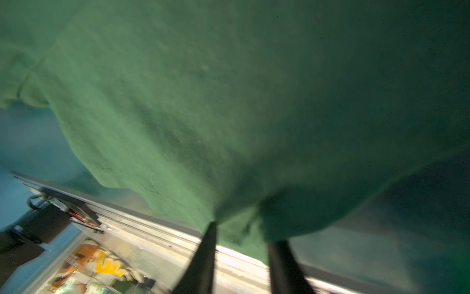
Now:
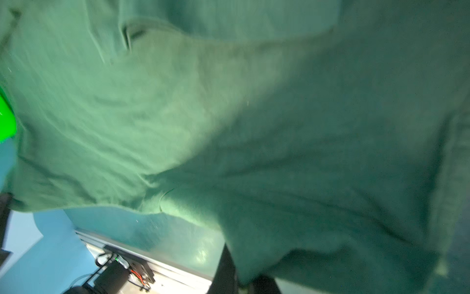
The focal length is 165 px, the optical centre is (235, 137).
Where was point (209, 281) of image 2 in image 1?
[149, 223]
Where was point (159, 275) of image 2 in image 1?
[104, 218]
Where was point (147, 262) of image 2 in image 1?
[87, 204]
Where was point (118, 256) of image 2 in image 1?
[53, 199]
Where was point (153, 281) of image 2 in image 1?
[98, 224]
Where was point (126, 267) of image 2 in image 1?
[64, 209]
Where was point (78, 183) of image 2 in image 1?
out of view
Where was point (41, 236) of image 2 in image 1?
out of view
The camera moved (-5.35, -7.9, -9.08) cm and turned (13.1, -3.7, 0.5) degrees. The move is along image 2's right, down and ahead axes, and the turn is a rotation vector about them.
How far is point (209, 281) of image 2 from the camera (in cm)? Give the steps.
In image 1: (149, 223)
Lens distortion: small, but non-square pixels can throw off triangulation
Estimated depth ≈ 28.4 cm
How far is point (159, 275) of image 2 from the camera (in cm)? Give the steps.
In image 1: (104, 218)
Lens distortion: small, but non-square pixels can throw off triangulation
Estimated depth ≈ 37.4 cm
